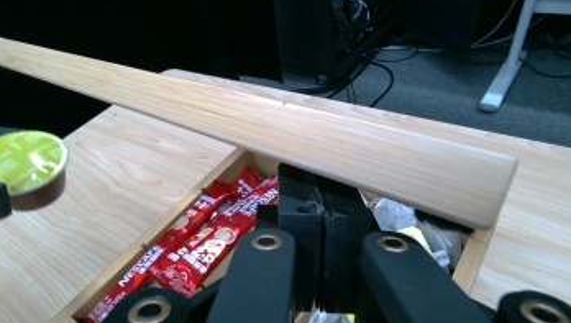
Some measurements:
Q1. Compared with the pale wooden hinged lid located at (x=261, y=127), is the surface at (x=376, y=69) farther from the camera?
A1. yes

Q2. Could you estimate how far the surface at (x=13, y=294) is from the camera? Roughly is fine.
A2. 14 in

